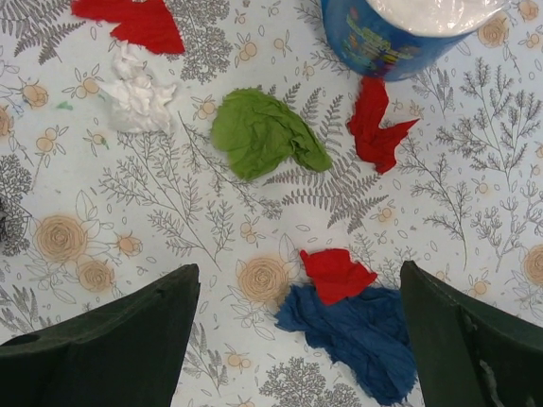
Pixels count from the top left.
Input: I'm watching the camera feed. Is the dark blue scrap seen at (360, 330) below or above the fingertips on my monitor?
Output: The dark blue scrap seen at (360, 330) appears below the fingertips in the photo.
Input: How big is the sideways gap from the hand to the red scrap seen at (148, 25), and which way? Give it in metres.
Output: The arm's lateral step to align the jaws with the red scrap seen at (148, 25) is 0.125 m to the left.
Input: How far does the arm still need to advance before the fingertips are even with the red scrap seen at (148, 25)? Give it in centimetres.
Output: Ignoring sideways offset, the red scrap seen at (148, 25) is ahead of the fingertips along the approach axis by 23.2 cm.
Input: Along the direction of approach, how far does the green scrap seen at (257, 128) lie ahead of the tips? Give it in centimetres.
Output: The approach depth from the fingertips to the green scrap seen at (257, 128) is about 17.0 cm.
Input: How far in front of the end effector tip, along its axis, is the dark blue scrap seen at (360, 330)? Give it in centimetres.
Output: In the gripper's forward direction, the gap from the tips to the dark blue scrap seen at (360, 330) measures 5.3 cm.
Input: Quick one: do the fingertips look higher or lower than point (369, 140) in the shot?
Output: In the shot, the fingertips appear lower than point (369, 140).
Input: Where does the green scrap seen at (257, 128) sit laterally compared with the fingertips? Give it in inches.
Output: Seen from the wrist camera, the green scrap seen at (257, 128) is offset from the fingertips by 1.4 in to the left.
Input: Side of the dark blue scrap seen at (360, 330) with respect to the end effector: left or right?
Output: To reach the dark blue scrap seen at (360, 330), the hand has to go right.
